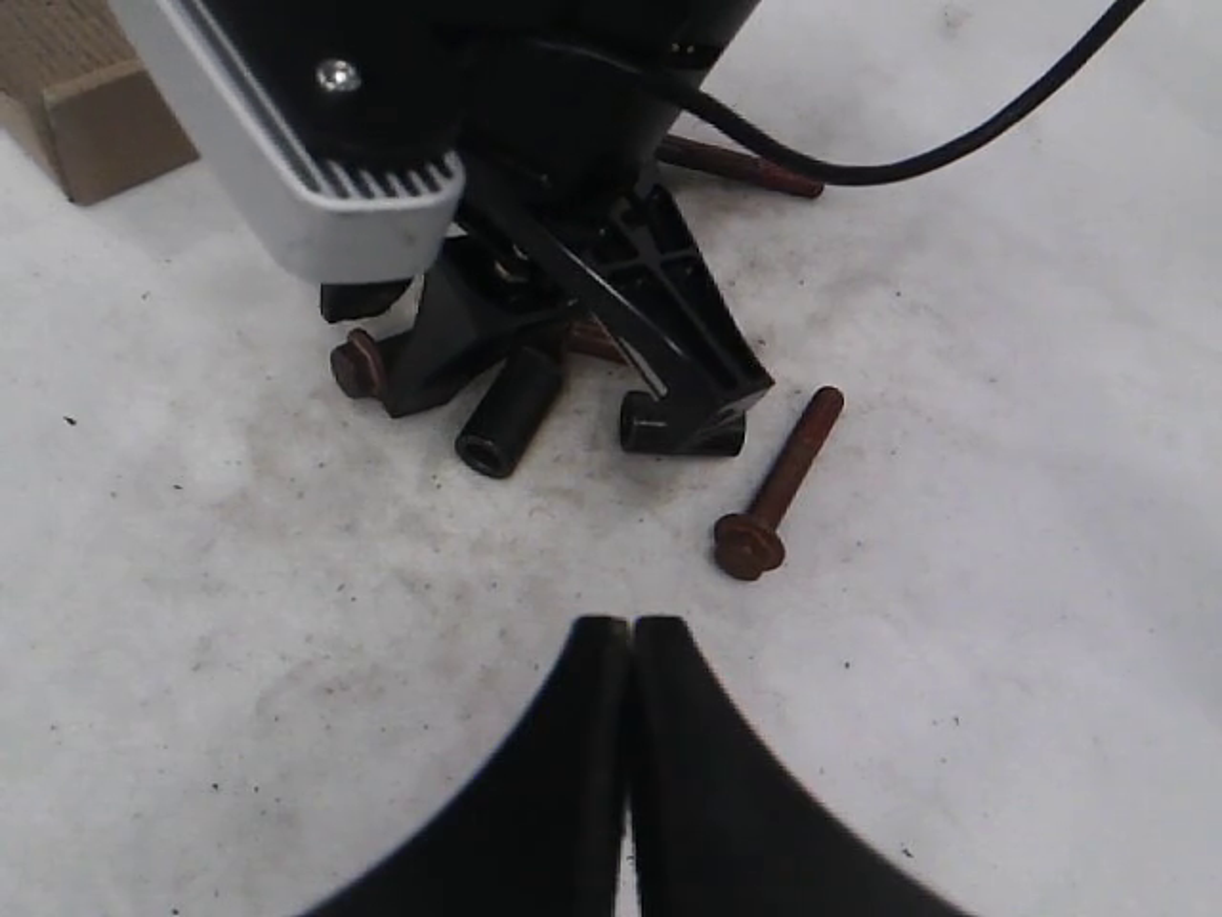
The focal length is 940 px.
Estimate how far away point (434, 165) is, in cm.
13.7
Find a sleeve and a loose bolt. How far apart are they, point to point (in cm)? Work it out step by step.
Sleeve: pixel (506, 413), depth ≈ 25.5 cm
Loose bolt: pixel (779, 488), depth ≈ 26.7 cm
Gap across the image ≈ 7.9 cm
Depth gap = 26.7 − 25.5 = 1.2 cm
Total distance = √(gap across the image² + depth gap²) = √(7.9² + 1.2²) = 8.0 cm
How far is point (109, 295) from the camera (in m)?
0.263
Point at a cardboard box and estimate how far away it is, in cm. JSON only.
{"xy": [79, 96], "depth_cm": 24.8}
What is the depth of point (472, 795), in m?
0.076
